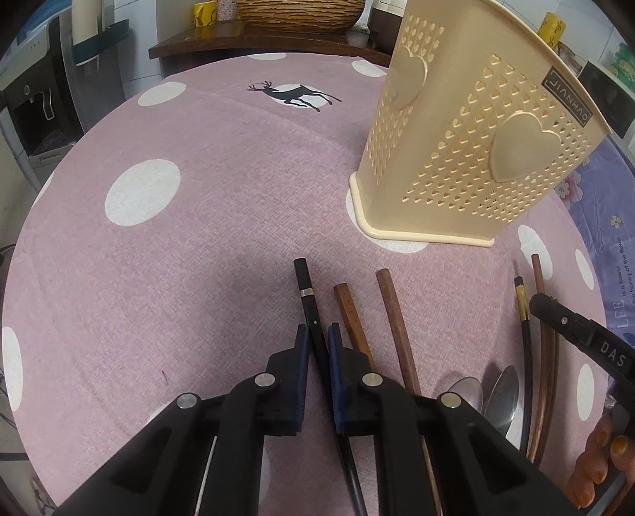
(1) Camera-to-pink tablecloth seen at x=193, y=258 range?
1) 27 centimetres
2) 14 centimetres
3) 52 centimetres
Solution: 2) 14 centimetres
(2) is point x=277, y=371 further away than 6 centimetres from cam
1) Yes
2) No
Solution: 1) Yes
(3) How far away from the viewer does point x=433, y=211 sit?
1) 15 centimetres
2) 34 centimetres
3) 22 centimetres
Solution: 1) 15 centimetres
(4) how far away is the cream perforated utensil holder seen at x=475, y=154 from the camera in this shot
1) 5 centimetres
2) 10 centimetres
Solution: 2) 10 centimetres
